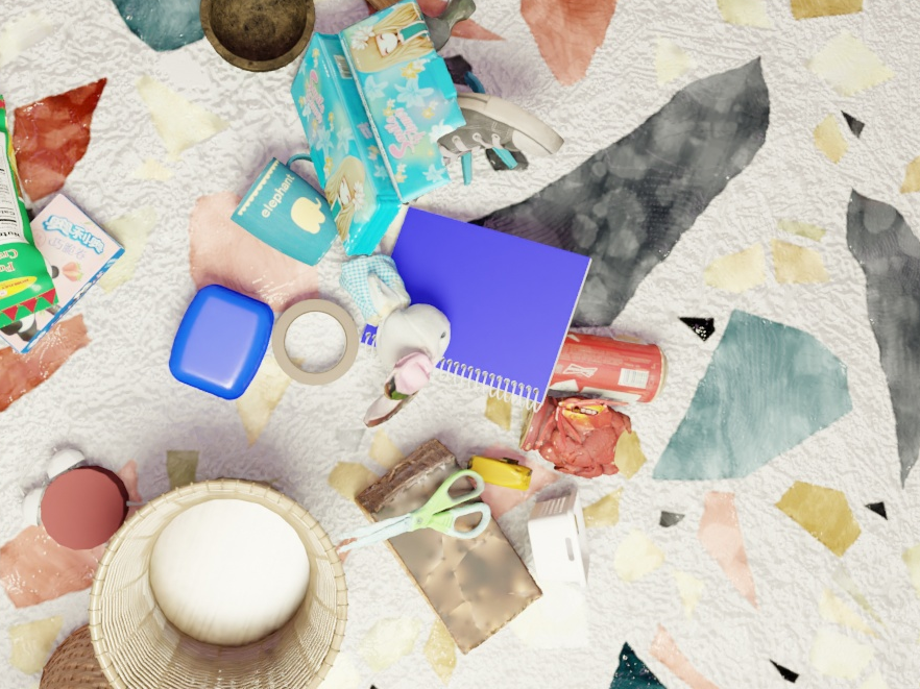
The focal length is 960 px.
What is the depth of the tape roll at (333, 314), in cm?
104.3
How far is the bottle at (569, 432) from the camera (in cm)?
103.6
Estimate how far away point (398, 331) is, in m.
0.954
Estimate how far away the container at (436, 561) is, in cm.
100.9
